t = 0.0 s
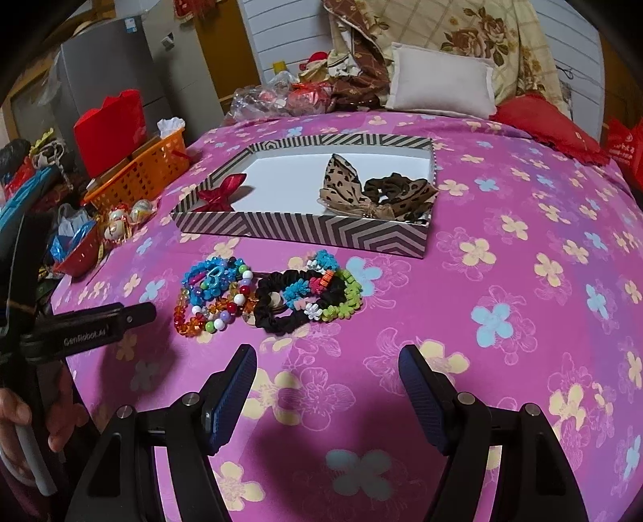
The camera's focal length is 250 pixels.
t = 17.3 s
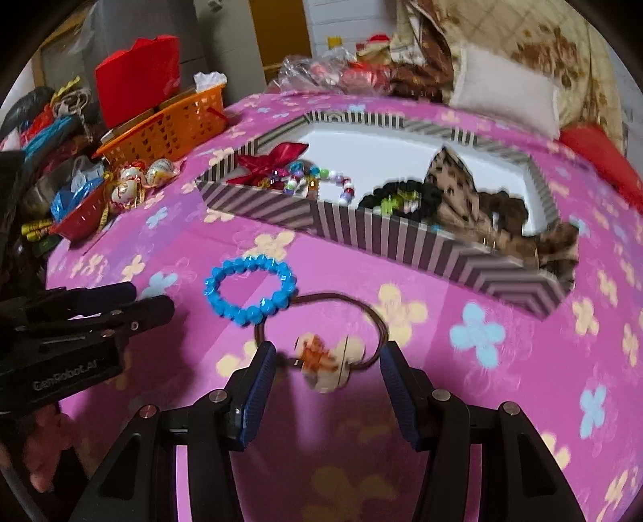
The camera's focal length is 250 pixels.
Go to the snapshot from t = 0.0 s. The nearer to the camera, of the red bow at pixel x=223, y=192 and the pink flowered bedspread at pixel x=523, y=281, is the pink flowered bedspread.
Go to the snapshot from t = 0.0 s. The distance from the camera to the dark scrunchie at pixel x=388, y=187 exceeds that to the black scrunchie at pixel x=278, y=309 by 4.7 centimeters.
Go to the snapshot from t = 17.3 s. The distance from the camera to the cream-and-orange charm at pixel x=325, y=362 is 12.3 centimeters.
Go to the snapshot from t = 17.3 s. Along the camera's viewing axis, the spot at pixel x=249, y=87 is 111.0 centimeters out.
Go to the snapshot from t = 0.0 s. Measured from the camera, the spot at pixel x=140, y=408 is 15.5 centimeters away.
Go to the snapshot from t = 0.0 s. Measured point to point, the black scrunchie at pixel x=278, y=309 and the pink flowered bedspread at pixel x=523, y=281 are 21.4 centimeters apart.
